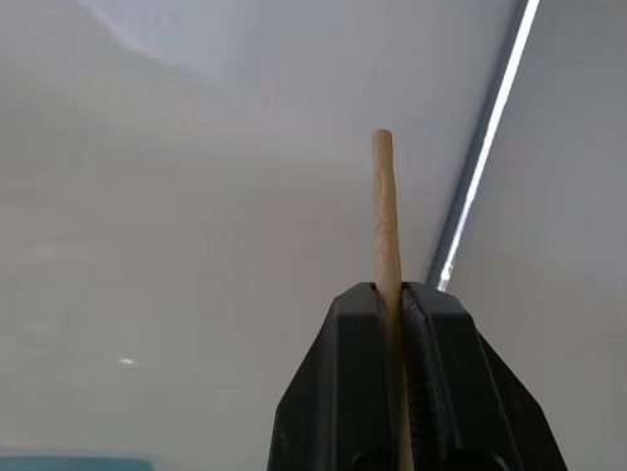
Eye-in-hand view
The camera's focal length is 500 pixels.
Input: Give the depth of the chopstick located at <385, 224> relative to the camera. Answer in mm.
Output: 105 mm
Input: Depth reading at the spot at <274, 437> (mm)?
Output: 64 mm
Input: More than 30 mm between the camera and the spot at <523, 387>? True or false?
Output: true
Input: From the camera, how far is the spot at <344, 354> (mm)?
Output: 69 mm
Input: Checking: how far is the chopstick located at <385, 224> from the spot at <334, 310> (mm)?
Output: 32 mm
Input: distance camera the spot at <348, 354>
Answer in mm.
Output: 69 mm
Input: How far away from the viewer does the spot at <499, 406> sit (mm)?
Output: 63 mm
